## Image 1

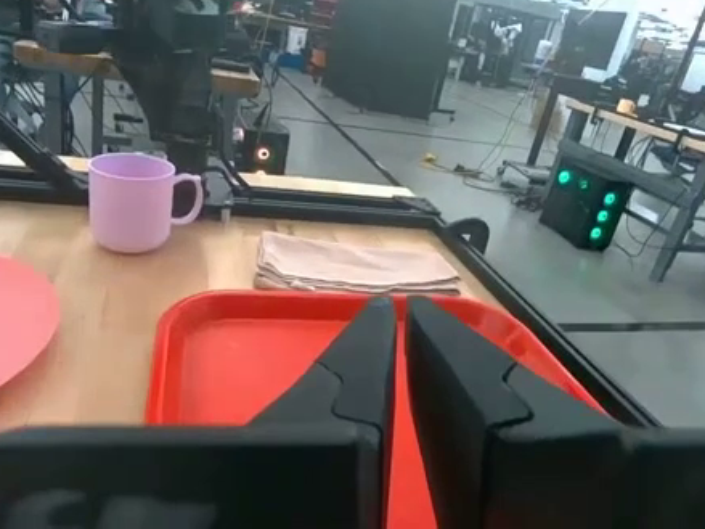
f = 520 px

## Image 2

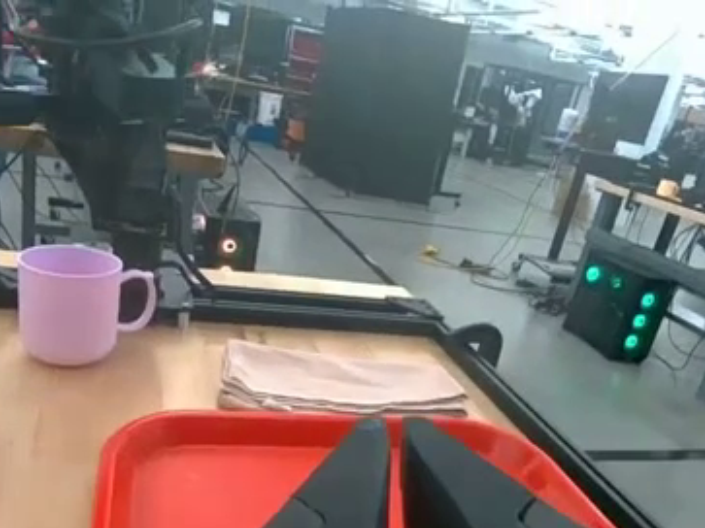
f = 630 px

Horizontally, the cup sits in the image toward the left.
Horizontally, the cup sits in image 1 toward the left.
